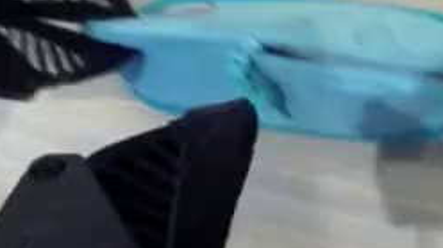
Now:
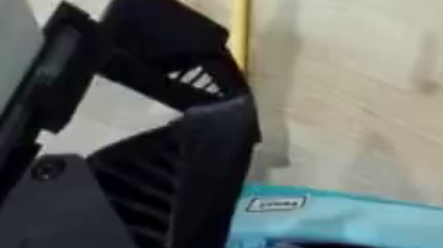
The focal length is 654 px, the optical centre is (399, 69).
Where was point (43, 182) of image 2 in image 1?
on the gripper
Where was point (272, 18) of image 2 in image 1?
out of view
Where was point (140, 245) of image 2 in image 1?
on the gripper
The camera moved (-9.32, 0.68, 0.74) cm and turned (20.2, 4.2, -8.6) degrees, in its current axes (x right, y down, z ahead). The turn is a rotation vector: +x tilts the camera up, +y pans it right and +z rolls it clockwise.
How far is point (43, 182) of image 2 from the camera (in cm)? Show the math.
In image 1: it moves with the camera, so can't triangulate
Estimated depth ≈ 13.5 cm
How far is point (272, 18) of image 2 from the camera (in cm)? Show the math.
In image 1: out of view, so can't triangulate
Estimated depth ≈ 46.3 cm
